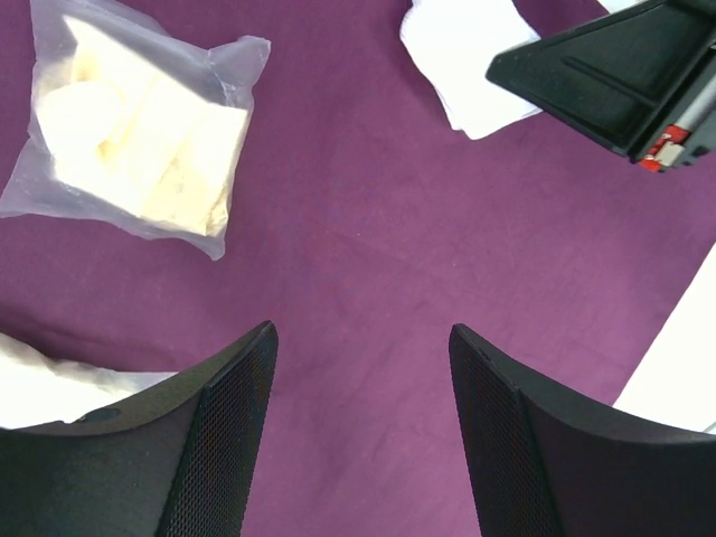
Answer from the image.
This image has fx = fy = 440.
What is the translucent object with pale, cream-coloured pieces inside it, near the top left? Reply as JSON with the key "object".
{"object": "plastic bag"}
In this picture, how far from the camera is the spot seen at <464, 56>? A rough figure will do. Tell me briefly.
It's roughly 23 cm from the lens.
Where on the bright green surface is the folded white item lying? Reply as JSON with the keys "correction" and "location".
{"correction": "the surface is purple, not bright green", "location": "near the top, right of centre"}
What's the camera depth reading for the surface at <169, 305>? A rough figure will do. Tell me briefly.
About 24 cm.
Give the depth of the surface at <496, 356> relative to the camera. A rough figure will do. Tell me briefly.
Approximately 11 cm.
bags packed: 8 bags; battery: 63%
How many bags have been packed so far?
So far, 8 bags have been packed.
What depth would a depth sensor at the camera report for the surface at <213, 460>? A rough figure will do. Tell me briefly.
I'd say 9 cm.
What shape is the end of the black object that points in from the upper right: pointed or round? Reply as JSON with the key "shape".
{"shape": "pointed"}
